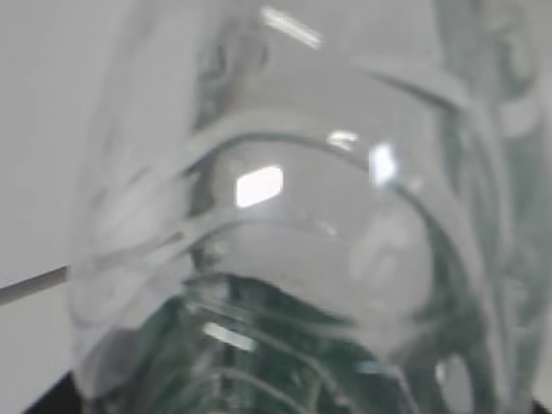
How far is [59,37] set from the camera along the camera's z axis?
1.146ft

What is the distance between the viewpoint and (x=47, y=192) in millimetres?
353

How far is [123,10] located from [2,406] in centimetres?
20.9

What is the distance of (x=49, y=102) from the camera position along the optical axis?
0.350 meters

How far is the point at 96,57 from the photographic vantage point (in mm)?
361

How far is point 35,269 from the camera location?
35.4 cm

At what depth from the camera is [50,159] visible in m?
0.353

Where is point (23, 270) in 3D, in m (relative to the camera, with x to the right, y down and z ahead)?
(-0.124, 0.031, 0.351)

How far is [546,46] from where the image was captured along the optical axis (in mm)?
251

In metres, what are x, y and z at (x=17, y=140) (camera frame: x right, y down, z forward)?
(-0.125, -0.032, 0.343)

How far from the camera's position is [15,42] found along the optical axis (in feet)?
1.109

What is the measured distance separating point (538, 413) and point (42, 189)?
0.989 feet

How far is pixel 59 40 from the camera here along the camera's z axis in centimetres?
35.0

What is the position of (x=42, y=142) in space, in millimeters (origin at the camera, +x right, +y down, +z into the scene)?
(-116, -32, 350)
